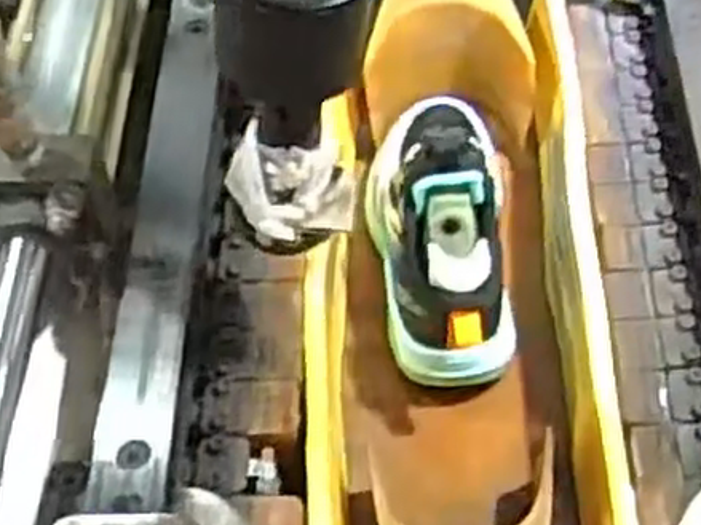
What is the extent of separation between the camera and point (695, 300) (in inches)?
22.17

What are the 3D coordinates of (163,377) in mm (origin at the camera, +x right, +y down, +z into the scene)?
(-86, 53, 522)

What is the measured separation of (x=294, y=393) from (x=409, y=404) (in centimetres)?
10.7

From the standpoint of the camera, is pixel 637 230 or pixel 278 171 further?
pixel 637 230

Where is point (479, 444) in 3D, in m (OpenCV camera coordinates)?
(0.073, 0.103, 0.625)

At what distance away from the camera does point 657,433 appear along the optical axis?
0.523 metres

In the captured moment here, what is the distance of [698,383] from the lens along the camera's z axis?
53.8cm

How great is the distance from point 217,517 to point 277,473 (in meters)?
0.053

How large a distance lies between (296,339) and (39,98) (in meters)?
0.181

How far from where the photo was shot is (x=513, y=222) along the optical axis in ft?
2.345

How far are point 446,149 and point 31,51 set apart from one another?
0.228m

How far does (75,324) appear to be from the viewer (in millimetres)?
588

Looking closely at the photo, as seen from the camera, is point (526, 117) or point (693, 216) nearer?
point (693, 216)

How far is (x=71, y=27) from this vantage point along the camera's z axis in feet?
2.025

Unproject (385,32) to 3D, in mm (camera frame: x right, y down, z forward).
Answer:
(22, -145, 699)

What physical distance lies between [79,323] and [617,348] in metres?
0.278

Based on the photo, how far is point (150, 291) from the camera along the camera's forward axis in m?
0.546

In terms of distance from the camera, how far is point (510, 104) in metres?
0.717

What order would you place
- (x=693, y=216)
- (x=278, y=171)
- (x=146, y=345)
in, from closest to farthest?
(x=278, y=171) → (x=146, y=345) → (x=693, y=216)

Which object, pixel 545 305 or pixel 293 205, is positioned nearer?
pixel 293 205

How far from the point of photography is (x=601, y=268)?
0.587m

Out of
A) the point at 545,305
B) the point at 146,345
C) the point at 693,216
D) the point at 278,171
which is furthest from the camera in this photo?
the point at 545,305

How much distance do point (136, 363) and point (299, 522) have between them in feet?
0.348
